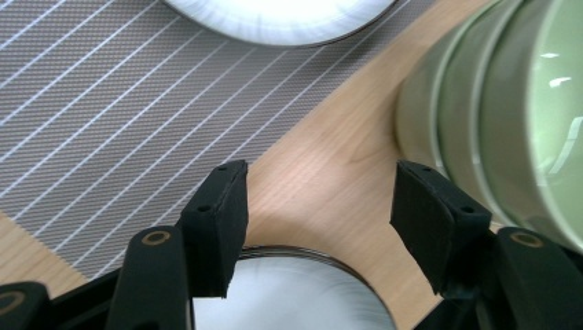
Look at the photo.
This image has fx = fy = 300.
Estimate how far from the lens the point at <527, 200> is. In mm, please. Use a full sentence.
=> The distance between the lens and the point at <527, 200> is 107 millimetres.
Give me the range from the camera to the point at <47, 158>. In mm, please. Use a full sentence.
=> The range from the camera to the point at <47, 158> is 158 millimetres.
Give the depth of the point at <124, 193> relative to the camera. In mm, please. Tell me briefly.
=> The depth at the point at <124, 193> is 170 millimetres.
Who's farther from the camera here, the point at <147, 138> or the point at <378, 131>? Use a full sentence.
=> For the point at <147, 138> versus the point at <378, 131>, the deeper object is the point at <378, 131>.
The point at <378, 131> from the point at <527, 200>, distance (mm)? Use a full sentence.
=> The 3D distance between the point at <378, 131> and the point at <527, 200> comes to 106 millimetres.
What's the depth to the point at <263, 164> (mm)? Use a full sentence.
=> The point at <263, 164> lies at roughly 187 millimetres from the camera.
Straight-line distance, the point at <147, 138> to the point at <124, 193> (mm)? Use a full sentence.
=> Taking depth into account, the point at <147, 138> and the point at <124, 193> are 34 millimetres apart.
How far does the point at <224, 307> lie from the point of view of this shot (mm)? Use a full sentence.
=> From the lens, the point at <224, 307> is about 186 millimetres away.
